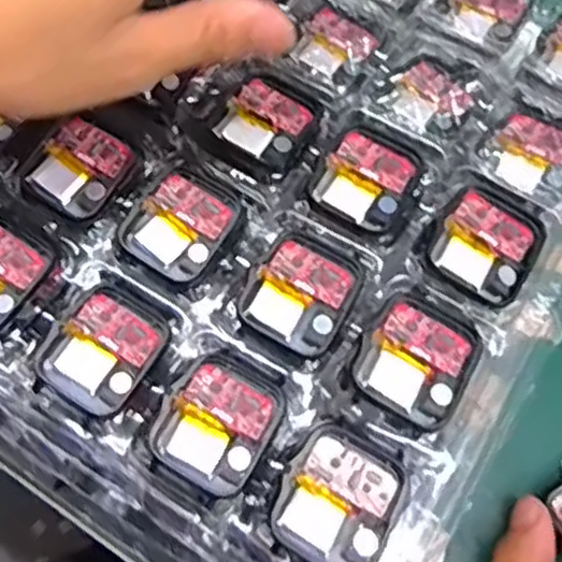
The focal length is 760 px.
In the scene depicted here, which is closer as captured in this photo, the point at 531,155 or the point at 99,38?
the point at 99,38

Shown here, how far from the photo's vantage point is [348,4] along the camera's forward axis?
0.341 metres

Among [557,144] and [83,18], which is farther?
[557,144]

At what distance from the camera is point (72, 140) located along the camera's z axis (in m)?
0.299

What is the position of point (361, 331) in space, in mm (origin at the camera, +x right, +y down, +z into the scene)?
(29, 18, 280)

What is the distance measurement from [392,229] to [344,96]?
0.065m

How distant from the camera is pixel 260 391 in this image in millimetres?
273

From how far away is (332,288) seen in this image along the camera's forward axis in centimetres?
28.6

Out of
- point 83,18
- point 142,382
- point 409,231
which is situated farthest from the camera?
point 409,231

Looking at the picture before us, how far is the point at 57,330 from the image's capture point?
272mm

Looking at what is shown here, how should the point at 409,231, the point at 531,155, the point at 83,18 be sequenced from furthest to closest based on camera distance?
1. the point at 531,155
2. the point at 409,231
3. the point at 83,18

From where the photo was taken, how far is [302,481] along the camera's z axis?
26.2 cm

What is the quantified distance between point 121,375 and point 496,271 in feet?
0.471

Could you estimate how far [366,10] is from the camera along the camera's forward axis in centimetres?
34.1

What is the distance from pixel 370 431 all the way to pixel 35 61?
0.166 m

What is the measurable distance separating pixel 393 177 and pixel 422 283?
45mm

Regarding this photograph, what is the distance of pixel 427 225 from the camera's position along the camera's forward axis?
29.7 cm

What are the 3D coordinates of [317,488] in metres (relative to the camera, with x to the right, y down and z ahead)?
(0.012, 0.068, 0.262)

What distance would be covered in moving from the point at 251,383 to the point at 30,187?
11.7 centimetres

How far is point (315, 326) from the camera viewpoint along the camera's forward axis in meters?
0.279

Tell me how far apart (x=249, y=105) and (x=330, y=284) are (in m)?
0.082

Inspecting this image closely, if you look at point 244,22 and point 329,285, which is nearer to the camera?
point 244,22

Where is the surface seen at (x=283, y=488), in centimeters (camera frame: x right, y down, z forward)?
(0.0, 6.8, 26.2)
